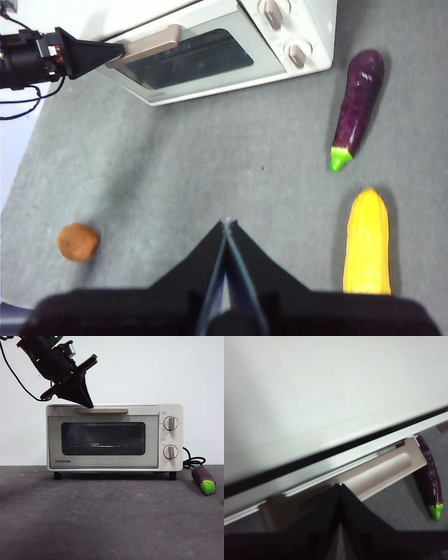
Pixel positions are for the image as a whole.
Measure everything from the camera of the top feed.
Question: Before approaching the oven at (211, 48), how far must I move horizontally and vertically to be lined up?
Answer: 25 millimetres to the left, 67 millimetres up

Question: How far ahead along the tool axis is the oven at (211, 48) from the TCP?
Answer: 366 millimetres

